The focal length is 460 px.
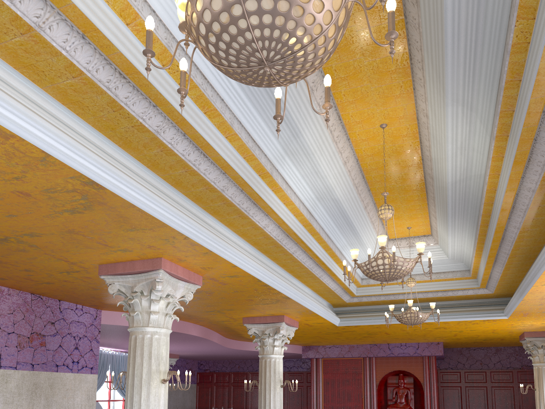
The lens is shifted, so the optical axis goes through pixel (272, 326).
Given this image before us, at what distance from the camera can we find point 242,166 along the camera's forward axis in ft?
16.8

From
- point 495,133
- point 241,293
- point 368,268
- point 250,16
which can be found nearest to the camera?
point 250,16

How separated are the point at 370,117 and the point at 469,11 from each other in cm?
222

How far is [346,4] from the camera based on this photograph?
1.85 meters

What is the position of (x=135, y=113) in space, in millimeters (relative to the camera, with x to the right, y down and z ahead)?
(-1149, -1793, 3822)

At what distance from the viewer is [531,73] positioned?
11.5ft

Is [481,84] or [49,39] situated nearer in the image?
[49,39]

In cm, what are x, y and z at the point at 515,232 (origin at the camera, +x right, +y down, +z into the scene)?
(351, -136, 658)

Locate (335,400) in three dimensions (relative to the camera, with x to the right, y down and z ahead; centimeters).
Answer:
(231, 270, 1686)

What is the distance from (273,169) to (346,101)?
45.7 inches

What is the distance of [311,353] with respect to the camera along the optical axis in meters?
17.1

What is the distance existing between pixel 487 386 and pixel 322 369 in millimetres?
6082

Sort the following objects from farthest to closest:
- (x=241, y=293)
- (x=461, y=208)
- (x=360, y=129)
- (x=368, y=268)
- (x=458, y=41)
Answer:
1. (x=241, y=293)
2. (x=461, y=208)
3. (x=360, y=129)
4. (x=368, y=268)
5. (x=458, y=41)

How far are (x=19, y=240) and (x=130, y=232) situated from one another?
4.65 ft

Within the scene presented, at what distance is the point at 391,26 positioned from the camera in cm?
188

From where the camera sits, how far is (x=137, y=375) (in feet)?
20.3

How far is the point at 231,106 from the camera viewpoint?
451cm

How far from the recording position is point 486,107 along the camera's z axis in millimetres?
4566

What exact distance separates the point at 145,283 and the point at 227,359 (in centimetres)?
1415

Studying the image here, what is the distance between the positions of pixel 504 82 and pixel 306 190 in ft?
10.1

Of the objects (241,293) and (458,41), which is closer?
(458,41)

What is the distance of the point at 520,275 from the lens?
885 cm

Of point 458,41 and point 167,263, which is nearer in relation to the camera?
point 458,41
